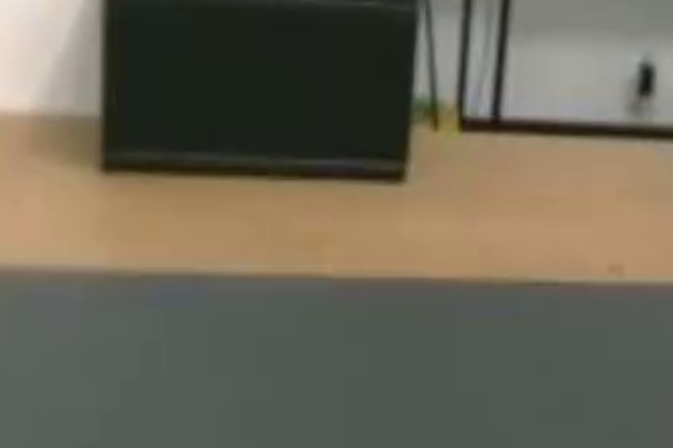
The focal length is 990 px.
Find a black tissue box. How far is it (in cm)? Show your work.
Position in the image: (238, 73)
Edge pixels: (104, 58), (414, 69)
Span in the image = sqrt((414 - 104)**2 + (69 - 58)**2) = 310 px
Actual span ~ 20.1 cm
Distance from the camera = focal length * actual span / span in the image = 990 * 20.1 / 310 = 64.2 cm
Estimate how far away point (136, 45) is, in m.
0.624
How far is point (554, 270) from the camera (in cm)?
55.0
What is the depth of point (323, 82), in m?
0.647
